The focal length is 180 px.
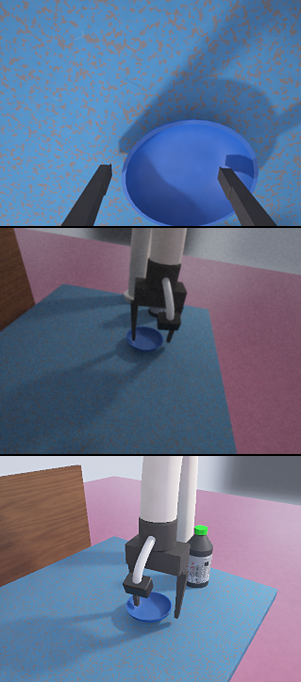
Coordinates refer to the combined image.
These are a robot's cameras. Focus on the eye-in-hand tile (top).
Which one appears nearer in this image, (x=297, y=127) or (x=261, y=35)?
(x=261, y=35)

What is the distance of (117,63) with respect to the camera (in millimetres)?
124

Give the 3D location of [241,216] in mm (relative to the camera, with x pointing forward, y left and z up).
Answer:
(103, -54, -61)

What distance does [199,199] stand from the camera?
0.155 m

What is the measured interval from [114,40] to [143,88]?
3.8cm

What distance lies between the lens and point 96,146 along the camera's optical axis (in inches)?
5.84

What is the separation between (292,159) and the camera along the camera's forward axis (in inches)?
5.90

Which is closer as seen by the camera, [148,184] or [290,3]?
[290,3]

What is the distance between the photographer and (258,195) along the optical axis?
0.165 m

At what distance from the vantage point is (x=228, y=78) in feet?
0.416

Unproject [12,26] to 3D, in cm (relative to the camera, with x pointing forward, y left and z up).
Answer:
(11.7, 9.1, 5.7)

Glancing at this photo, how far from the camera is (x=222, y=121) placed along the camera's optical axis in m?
0.139

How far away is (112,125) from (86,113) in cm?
2.3

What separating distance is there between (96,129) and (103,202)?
0.078m

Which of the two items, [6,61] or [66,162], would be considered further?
[66,162]

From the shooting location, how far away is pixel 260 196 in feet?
0.541

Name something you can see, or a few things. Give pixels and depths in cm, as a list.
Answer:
- bowl [186,172]: 15.2 cm
